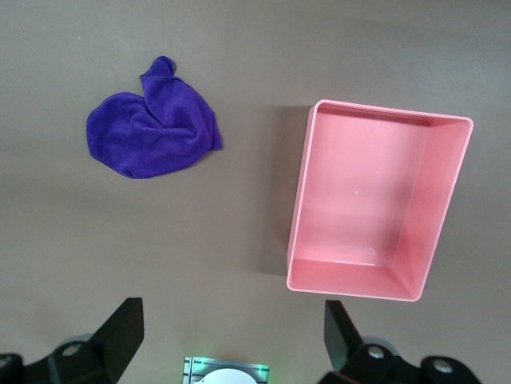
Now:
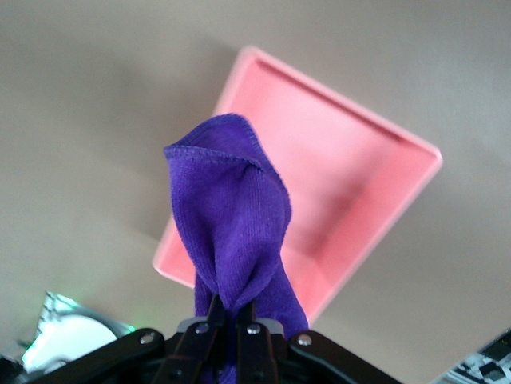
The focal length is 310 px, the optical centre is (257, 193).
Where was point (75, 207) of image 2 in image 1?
[196, 270]
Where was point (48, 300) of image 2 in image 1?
[186, 366]
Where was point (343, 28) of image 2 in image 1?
[360, 65]
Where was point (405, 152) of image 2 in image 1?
[439, 130]
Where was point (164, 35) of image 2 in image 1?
[238, 115]
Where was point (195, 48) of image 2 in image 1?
[261, 115]
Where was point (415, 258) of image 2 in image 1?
[479, 209]
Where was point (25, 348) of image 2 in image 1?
out of view
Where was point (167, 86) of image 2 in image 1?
[248, 149]
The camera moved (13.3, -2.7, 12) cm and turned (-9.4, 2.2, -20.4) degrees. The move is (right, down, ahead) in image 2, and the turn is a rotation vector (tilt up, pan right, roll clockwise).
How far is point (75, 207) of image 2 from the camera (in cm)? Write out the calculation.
Match in image 1: (196, 270)
Lens distortion: small
With the camera's turn undone = (196, 270) rotated by (9.4, -2.2, 20.4) degrees = (171, 192)
Disparity in x = 171 - 75 = 96 px
Pixels from centre = 171 - 257 = -86 px
Depth = (focal length * move right - pixels from centre * move ahead) / disparity = (310 * 13.3 - (-86) * 12) / 96 = (4123 - (-1032)) / 96 = 5155 / 96 = 53.7 cm
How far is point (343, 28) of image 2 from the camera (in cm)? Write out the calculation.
Match in image 1: (360, 65)
Lens distortion: small
With the camera's turn undone = (360, 65) rotated by (9.4, -2.2, 20.4) degrees = (404, 51)
Disparity in x = 404 - 343 = 61 px
Pixels from centre = 404 - 257 = 147 px
Depth = (focal length * move right - pixels from centre * move ahead) / disparity = (310 * 13.3 - 147 * 12) / 61 = (4123 - 1764) / 61 = 2359 / 61 = 38.7 cm
